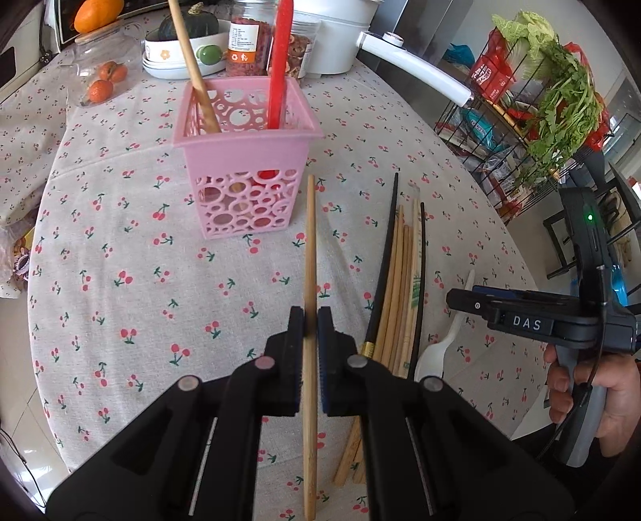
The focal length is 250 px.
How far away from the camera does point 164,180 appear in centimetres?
19.5

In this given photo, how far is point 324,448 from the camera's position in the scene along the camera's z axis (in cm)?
13.0

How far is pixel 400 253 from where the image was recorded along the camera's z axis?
0.214 metres

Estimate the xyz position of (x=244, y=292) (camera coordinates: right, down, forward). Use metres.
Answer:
(-0.047, 0.029, 0.172)

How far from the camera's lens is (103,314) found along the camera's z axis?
13.3 centimetres

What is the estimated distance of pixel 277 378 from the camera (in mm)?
72

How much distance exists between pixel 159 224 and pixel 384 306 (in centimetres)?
19.6

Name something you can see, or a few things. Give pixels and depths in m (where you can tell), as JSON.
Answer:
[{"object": "tabletop", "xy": [119, 240], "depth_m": 0.161}, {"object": "red utensil", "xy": [278, 67], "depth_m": 0.131}, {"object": "white pot", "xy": [332, 36]}, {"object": "pink holder", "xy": [246, 160], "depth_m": 0.122}, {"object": "wooden stick", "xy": [192, 67], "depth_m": 0.106}]

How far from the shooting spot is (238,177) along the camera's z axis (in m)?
0.133

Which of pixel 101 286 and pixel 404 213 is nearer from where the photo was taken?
pixel 101 286

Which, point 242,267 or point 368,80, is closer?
point 242,267

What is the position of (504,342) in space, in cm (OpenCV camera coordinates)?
(21.4, 9.9, 19.3)

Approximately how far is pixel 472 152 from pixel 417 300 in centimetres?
43.8

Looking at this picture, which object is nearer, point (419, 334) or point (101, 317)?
point (101, 317)

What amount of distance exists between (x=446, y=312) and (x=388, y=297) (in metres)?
0.069

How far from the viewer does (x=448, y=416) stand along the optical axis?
1.91 inches

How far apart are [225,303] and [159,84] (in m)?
0.350

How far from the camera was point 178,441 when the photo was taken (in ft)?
0.133
